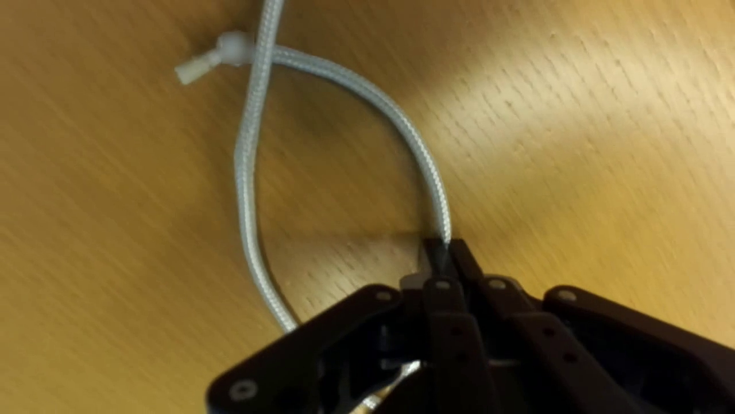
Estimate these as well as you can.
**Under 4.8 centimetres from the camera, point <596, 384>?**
no

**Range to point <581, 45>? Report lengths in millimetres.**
roughly 153 millimetres

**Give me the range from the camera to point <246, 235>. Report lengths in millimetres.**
roughly 164 millimetres

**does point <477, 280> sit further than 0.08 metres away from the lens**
yes

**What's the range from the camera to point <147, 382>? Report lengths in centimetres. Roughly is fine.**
roughly 19 centimetres

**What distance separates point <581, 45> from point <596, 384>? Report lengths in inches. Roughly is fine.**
roughly 5 inches

